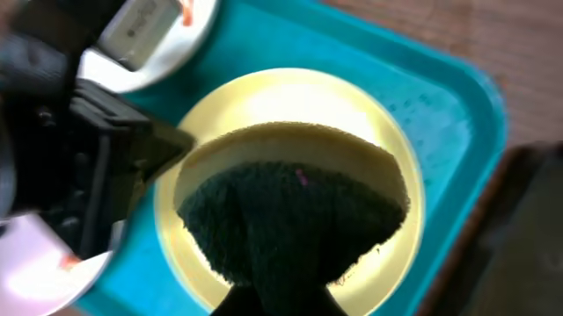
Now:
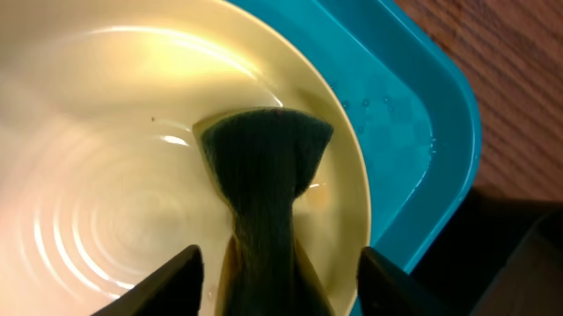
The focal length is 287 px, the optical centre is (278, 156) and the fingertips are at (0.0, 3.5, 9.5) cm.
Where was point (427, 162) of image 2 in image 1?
[466, 133]
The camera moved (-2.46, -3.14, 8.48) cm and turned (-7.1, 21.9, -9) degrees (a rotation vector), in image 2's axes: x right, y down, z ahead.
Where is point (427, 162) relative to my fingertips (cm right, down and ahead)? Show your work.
Same point in image 1: (466, 133)
Lens distortion: small
Corrected for the turn = (466, 133) rotated by (7.1, -21.9, 9) degrees = (341, 120)
Shift in x = 341 − 427 = -86 px
Pixels from centre = 341 − 278 = 63 px
Depth = (focal length × move right − pixels from centre × move ahead) ÷ shift = (287 × (-2.46) − 63 × 8.48) ÷ (-86) = (-706.02 − 534.24) ÷ (-86) = -1240.26 ÷ (-86) = 14.4 cm
Right of the camera = (x − centre x) × depth ÷ focal length = (427 − 278) × 14.4 ÷ 287 = 7.5 cm
Down from the camera = (y − centre y) × depth ÷ focal length = (162 − 156) × 14.4 ÷ 287 = 0.3 cm
Offset = (right, down, depth) − fingertips = (7.5, 0.3, 14.4) − (0.0, 3.5, 9.5) = (7.5, -3.2, 4.9) cm
If I closed now, would that point be between the fingertips? no
